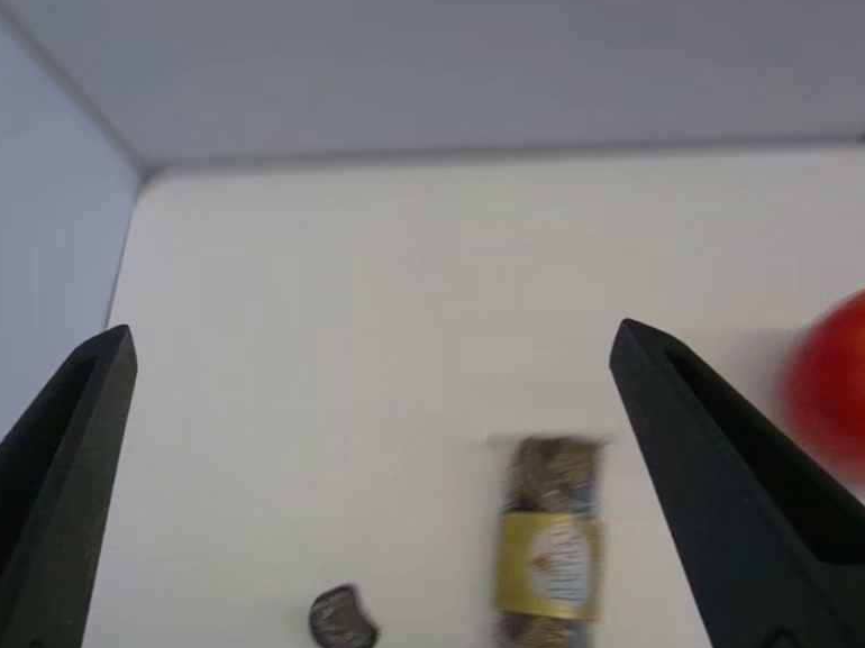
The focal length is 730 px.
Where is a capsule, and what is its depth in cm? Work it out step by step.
Position in the image: (343, 620)
Edge pixels: (313, 640), (366, 611)
Apparent span = √((366 − 313)² + (640 − 611)²) = 60 px
Real span ≈ 3.0 cm
Distance from the camera = focal length × real span / apparent span = 730 × 3.0 / 60 = 36.5 cm
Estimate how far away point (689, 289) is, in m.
0.360
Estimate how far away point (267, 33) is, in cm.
34.1
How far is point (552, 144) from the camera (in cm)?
39.3
